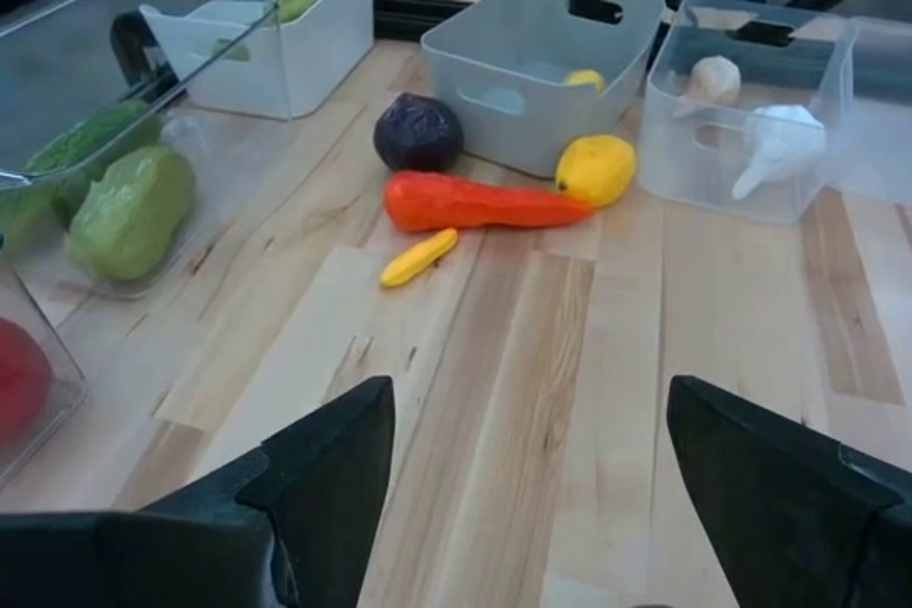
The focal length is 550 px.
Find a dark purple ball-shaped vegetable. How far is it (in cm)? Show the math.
Pixel: (418, 127)
Edge pixels: (375, 130), (461, 134)
Size in the image = √((461 − 375)² + (134 − 130)²) = 86 px
Real size ≈ 6.2 cm
Distance = focal length × real size ÷ size in the image = 550 × 6.2 ÷ 86 = 39.7 cm
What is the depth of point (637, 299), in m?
0.346
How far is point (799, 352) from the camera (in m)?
0.319
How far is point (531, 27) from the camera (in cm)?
52.8
